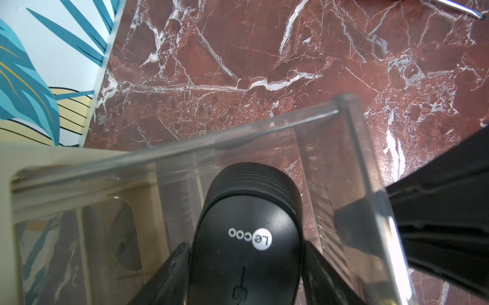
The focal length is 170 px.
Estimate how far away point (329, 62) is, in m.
0.264
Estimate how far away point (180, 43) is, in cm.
31.1
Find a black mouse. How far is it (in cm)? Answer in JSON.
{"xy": [245, 211], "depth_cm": 8.3}
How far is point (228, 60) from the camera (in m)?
0.293
